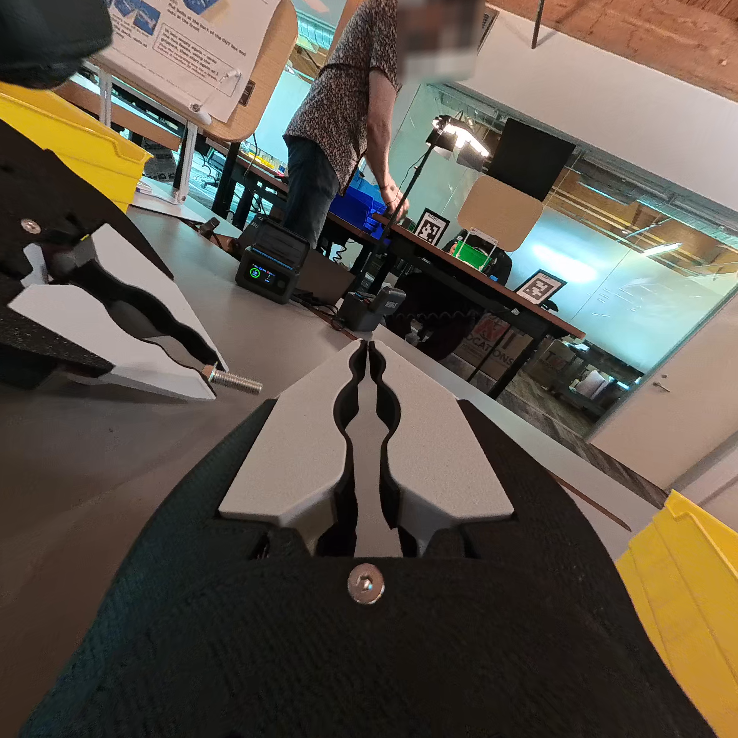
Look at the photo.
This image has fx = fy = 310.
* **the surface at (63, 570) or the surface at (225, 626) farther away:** the surface at (63, 570)
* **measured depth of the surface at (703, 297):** 298.8 cm
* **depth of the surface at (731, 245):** 286.4 cm
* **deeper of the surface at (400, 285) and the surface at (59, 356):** the surface at (400, 285)
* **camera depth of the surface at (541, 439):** 52.5 cm
